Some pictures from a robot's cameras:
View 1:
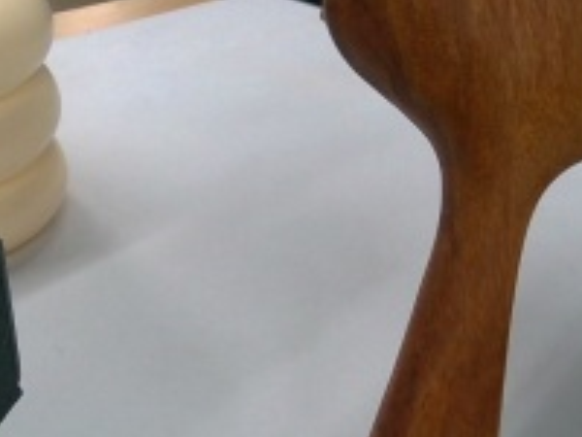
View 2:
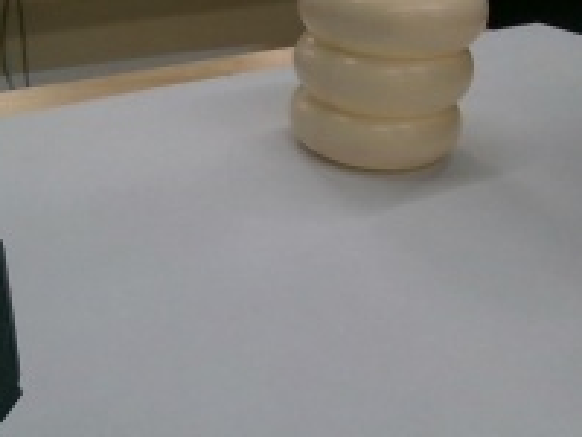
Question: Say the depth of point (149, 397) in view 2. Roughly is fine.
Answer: Roughly 210 millimeters.

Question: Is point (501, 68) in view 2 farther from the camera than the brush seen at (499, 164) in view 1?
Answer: Yes.

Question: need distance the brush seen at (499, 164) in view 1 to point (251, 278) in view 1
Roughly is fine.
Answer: Roughly 179 millimeters.

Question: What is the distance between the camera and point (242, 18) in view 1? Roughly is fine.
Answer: Roughly 522 millimeters.

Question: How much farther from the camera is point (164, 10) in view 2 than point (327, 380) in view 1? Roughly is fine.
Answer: 1441 millimeters.

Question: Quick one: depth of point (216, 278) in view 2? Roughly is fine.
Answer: Roughly 272 millimeters.

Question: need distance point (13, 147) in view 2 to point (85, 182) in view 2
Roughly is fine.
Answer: Roughly 67 millimeters.

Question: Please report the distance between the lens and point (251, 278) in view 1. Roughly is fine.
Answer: Roughly 260 millimeters.

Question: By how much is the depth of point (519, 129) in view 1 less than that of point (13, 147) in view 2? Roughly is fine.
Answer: 280 millimeters.

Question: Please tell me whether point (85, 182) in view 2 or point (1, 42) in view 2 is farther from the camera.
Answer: Point (1, 42) in view 2.

